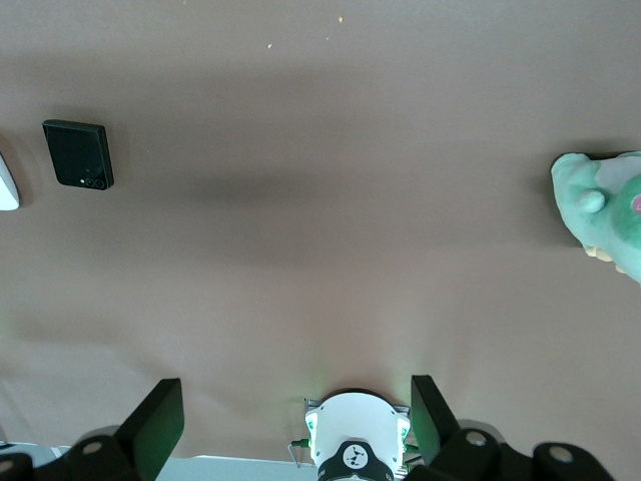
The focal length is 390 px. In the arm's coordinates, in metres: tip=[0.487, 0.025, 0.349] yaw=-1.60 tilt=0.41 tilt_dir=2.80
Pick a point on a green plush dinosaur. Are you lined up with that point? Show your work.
Green plush dinosaur: pixel (597, 192)
Where the gripper would land: (347, 152)
Offset right in the image ≈ 0.246 m
Offset up in the image ≈ -0.009 m
Image right, in the arm's axes = (cos(yaw), sin(yaw)) = (cos(-1.60), sin(-1.60)) = (-0.029, -1.000)
Image up, in the arm's axes = (-sin(yaw), cos(yaw)) = (1.000, -0.029)
Move = offset right × image right + offset up × image up = 0.246 × (-0.029, -1.000) + (-0.009) × (1.000, -0.029) = (-0.016, -0.246) m
Target = tip + move = (0.487, 0.025) + (-0.016, -0.246) = (0.471, -0.221) m
Length of the move = √((-0.016)² + (-0.246)²) = 0.247 m
Lined up (within 0.02 m)? 0.247 ≥ 0.02, so no
